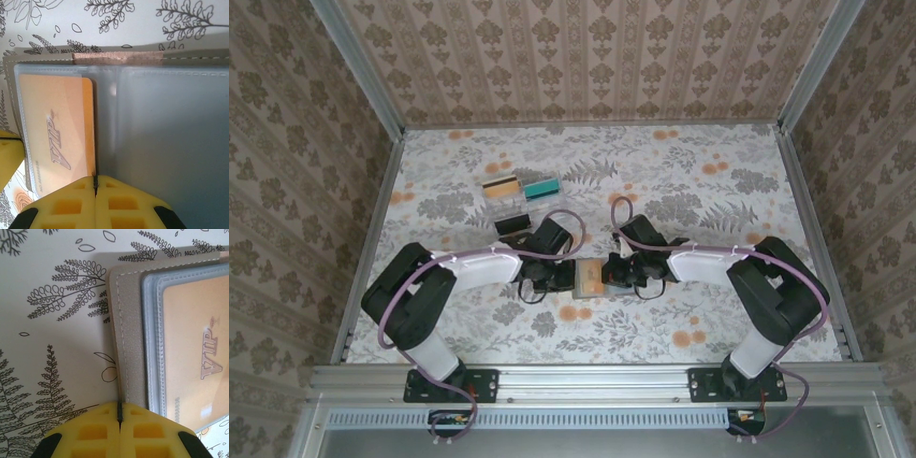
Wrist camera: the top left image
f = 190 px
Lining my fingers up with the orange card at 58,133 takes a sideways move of 0.020 meters to the left.
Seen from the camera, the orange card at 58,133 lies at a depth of 0.100 meters.
